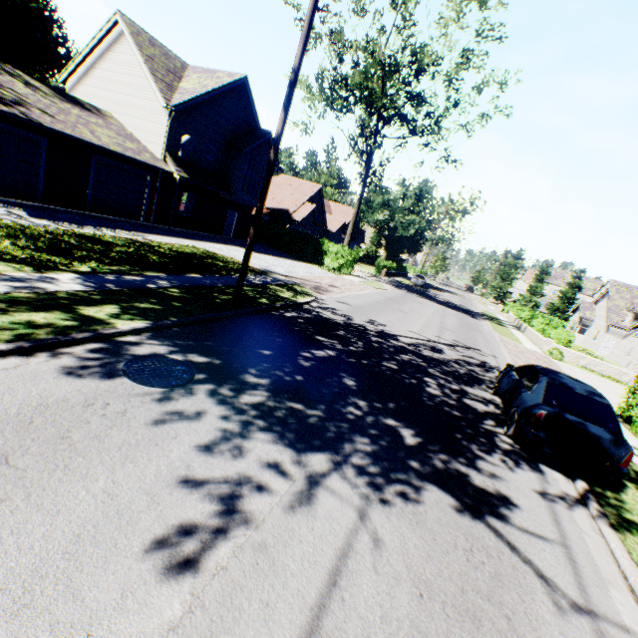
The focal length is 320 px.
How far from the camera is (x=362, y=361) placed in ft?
29.9

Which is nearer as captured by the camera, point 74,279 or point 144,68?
point 74,279

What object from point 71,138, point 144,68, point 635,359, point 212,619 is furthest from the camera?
point 635,359

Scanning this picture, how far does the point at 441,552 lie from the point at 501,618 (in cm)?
73

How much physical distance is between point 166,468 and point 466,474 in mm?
4752

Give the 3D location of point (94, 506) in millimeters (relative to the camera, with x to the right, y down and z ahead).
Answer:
(-2129, 1780, 3021)

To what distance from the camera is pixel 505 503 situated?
200 inches

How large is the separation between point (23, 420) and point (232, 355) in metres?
3.59

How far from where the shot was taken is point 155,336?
661 centimetres

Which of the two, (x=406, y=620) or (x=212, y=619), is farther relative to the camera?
(x=406, y=620)

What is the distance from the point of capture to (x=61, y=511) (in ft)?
9.48

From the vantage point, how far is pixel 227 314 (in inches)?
352

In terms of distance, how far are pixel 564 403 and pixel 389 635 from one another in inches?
243

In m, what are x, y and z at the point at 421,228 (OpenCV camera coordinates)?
(14.65, -12.94, 45.75)

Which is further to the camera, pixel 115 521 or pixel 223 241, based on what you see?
pixel 223 241

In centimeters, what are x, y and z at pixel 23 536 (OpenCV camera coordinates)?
(-243, 179, 262)

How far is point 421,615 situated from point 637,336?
37.2 metres

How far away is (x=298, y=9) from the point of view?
22000 millimetres

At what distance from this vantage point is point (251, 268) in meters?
17.2

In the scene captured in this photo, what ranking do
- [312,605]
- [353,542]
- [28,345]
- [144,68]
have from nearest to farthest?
[312,605]
[353,542]
[28,345]
[144,68]

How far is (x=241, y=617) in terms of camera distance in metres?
2.58

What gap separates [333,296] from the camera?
17.0 metres

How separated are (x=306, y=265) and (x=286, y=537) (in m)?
24.0
